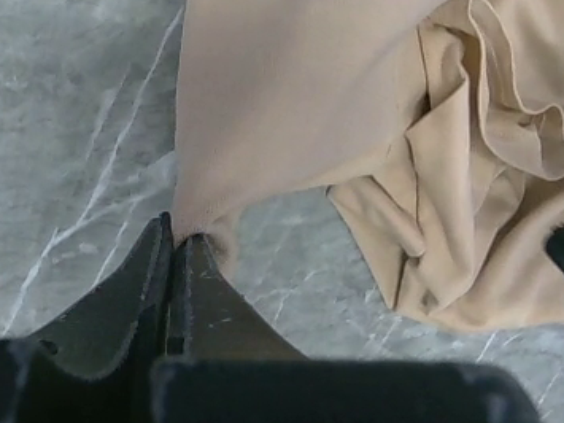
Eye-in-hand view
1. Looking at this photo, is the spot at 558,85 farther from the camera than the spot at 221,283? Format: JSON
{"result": true}
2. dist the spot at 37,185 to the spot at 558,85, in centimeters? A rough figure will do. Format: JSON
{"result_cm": 28}
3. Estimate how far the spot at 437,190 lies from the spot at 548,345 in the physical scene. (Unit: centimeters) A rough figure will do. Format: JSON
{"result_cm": 20}
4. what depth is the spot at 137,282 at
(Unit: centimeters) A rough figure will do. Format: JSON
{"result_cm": 10}
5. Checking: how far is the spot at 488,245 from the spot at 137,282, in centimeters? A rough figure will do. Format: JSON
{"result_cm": 29}
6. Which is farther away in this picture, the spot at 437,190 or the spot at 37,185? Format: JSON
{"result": "spot at 437,190"}
